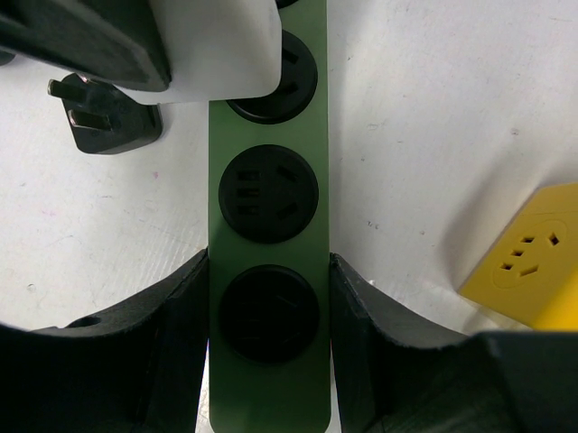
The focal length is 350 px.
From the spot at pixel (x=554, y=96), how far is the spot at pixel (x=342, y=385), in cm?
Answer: My estimate is 15.4 centimetres.
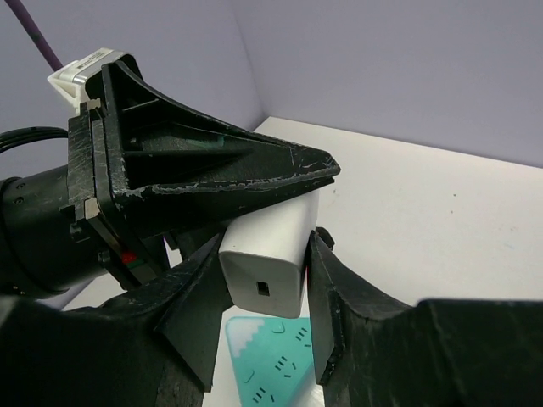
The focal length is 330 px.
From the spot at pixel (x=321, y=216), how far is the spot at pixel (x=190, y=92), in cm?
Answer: My estimate is 37.4 centimetres.
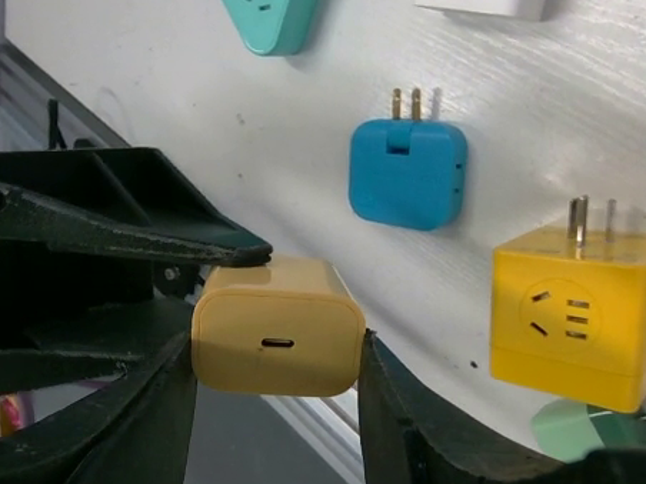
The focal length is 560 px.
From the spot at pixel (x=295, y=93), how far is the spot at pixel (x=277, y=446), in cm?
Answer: My estimate is 27.7 centimetres.
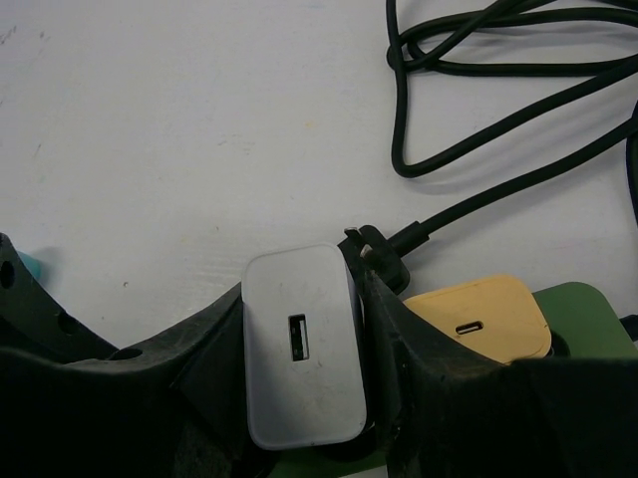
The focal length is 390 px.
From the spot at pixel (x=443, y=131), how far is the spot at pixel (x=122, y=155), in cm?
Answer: My estimate is 20.3 centimetres.
